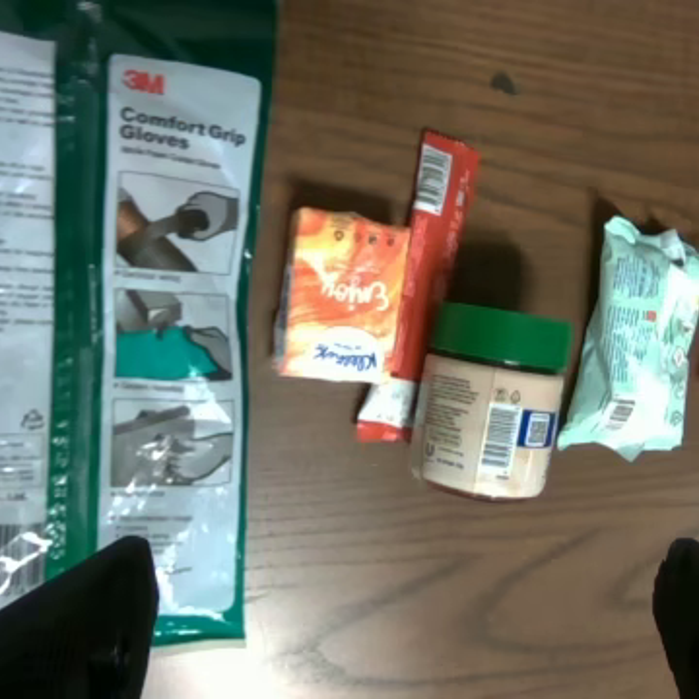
Question: my fingertips and the orange box near column 350, row 251: how far apart, in mm? Reply in plain English.
Answer: It's 203 mm.

Question: how far is the green pouch near column 88, row 103 off the gripper line vertically in the hand cam
I need it in mm. Reply in plain English.
Answer: Should be 50 mm up.

Question: Would a 300 mm advance of the TCP along its approach vector fall short of the jar near column 498, row 358?
Answer: no

Question: What distance along the pointing axis separates the jaws from the green pouch near column 88, row 103, in mm? Reply in plain English.
Answer: I'd say 196 mm.

